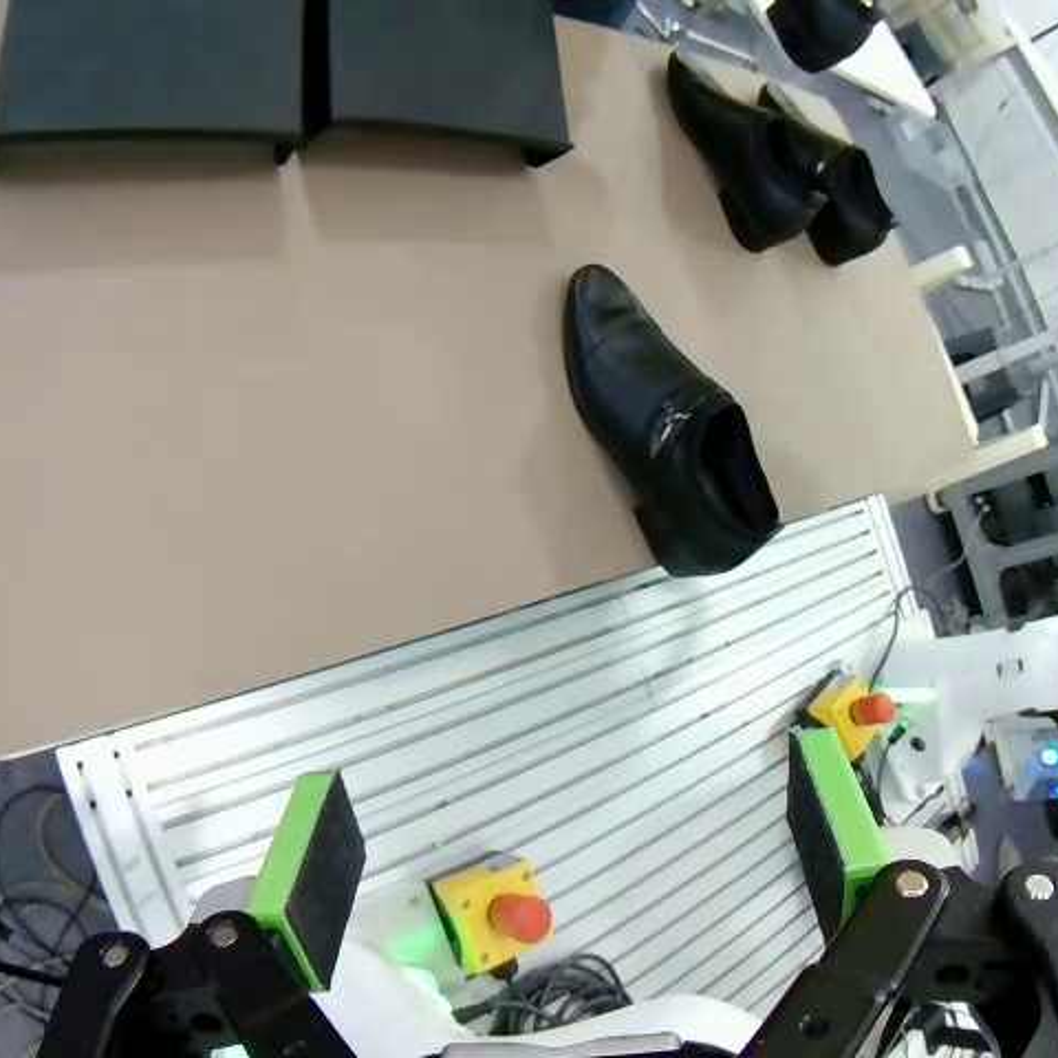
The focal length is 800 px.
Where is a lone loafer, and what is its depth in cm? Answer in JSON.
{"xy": [671, 419], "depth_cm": 58.4}
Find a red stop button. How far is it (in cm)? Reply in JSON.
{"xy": [512, 915], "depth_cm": 55.3}
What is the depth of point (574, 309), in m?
0.63
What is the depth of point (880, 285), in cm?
98.5
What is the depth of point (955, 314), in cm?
290.8
